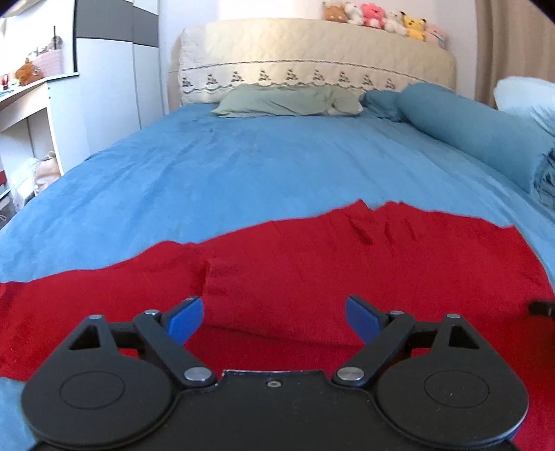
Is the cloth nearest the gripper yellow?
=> No, the cloth nearest the gripper is dark red.
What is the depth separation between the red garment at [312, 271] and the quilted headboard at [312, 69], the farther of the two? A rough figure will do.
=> I'd say 101 cm.
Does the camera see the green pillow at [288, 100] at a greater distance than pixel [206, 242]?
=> Yep.
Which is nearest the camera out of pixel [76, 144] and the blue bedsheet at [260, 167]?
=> The blue bedsheet at [260, 167] is the nearer one.
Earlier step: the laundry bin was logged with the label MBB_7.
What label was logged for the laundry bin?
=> MBB_7
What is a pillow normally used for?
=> It supports the head while someone sleeps or rests.
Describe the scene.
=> A bed with a blue sheet has a large piece of dark red fabric spread across its near end, with black gripper parts in the foreground. Pillows lie near a pale headboard, and a row of small plush toys sits above it. A white desk or shelf and a pale cabinet stand to the left.
